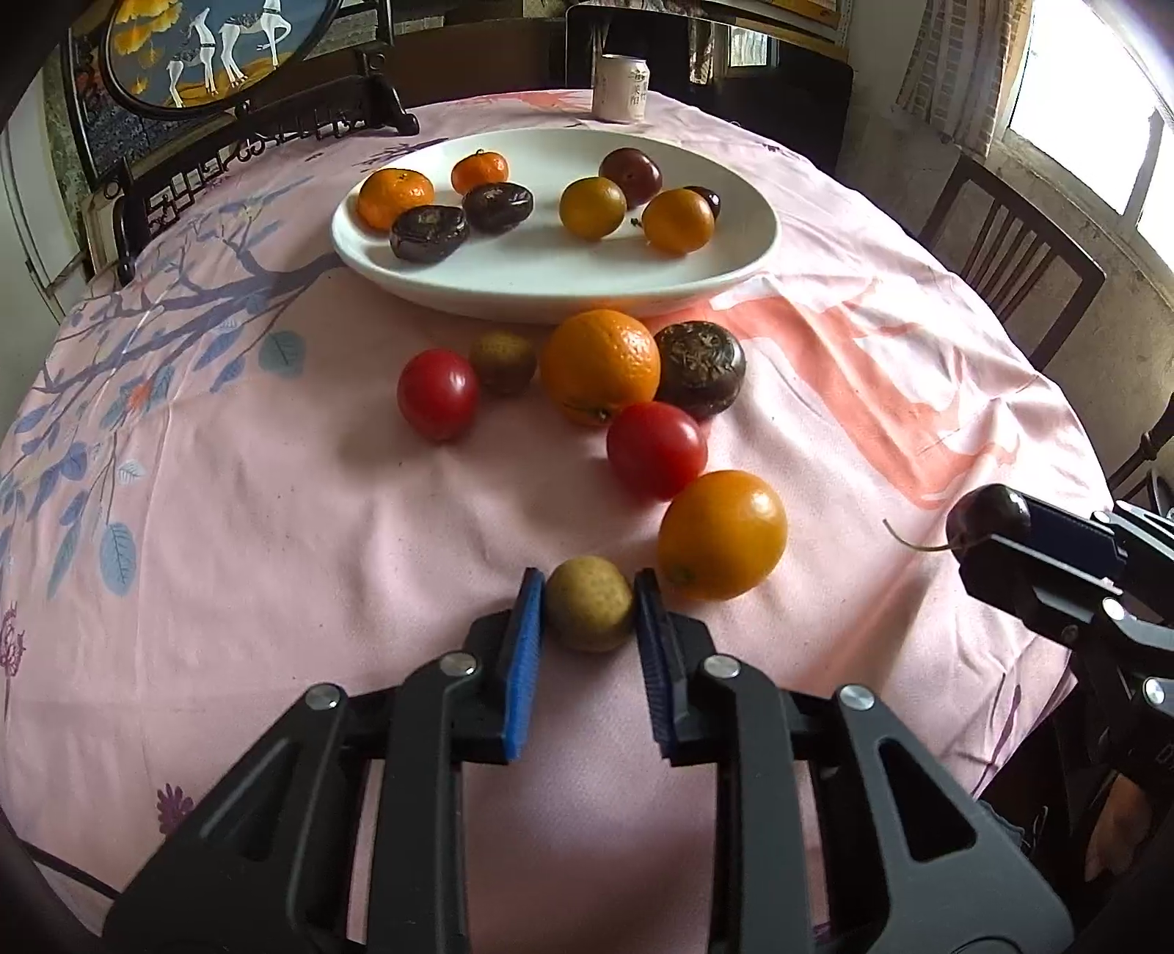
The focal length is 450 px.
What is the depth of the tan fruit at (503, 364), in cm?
16.8
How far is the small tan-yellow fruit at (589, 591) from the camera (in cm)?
11.5
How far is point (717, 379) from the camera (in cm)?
15.6
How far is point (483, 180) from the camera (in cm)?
24.0
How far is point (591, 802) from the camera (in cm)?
9.3
